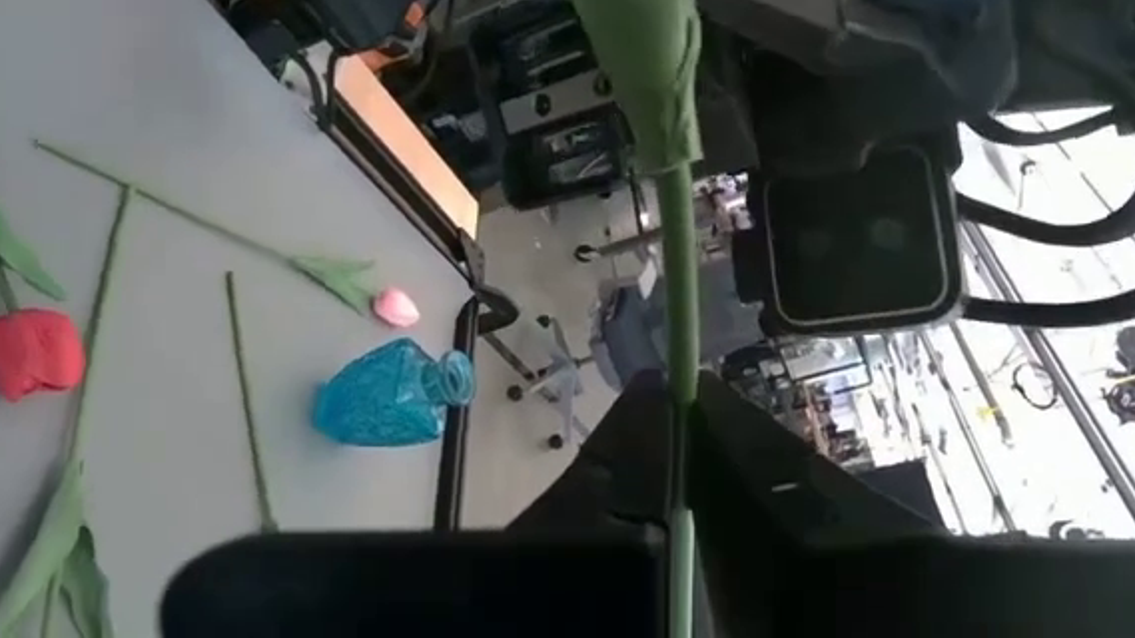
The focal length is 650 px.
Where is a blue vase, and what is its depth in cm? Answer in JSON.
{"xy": [389, 395], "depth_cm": 49.5}
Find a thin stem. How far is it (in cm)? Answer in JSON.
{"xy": [679, 327], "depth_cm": 9.6}
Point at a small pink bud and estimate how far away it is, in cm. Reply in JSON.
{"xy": [397, 306], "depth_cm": 64.2}
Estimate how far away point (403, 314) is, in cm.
64.8
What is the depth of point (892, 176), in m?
0.173
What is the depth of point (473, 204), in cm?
92.8
